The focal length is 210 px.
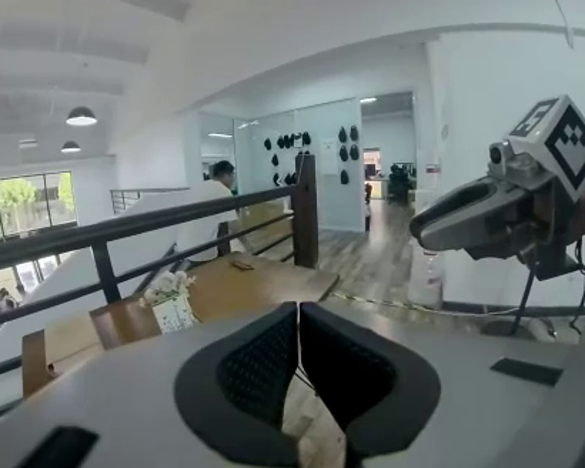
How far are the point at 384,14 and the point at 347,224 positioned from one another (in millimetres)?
3228

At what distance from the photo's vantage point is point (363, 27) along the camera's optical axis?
1198mm

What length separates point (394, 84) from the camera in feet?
8.70

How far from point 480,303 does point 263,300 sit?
1.75 m

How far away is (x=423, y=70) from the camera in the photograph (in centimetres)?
234.1

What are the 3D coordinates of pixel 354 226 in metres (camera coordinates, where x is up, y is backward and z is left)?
(0.129, -3.850, -1.130)

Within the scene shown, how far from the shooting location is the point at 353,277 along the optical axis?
2.31 meters

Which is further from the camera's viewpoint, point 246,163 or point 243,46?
point 246,163

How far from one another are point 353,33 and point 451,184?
1.45 m

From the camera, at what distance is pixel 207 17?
6.392 feet

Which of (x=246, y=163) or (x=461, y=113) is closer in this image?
(x=461, y=113)

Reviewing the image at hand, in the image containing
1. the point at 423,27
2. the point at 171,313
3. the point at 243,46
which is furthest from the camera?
the point at 243,46

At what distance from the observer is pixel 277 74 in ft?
6.35

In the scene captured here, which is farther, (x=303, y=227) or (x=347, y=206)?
(x=347, y=206)

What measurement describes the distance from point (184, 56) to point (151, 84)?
1.22 m

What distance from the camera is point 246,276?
2.947 ft

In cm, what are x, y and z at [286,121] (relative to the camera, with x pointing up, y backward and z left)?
(226.5, -398.3, 13.5)

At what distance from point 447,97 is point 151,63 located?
4.77m

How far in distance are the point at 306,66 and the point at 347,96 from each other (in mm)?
1696

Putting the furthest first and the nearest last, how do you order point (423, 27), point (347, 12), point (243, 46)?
point (243, 46), point (347, 12), point (423, 27)

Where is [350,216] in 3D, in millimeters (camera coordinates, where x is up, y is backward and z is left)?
(312, -3841, -1053)

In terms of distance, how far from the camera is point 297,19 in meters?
1.43

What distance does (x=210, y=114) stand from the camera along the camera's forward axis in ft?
11.95
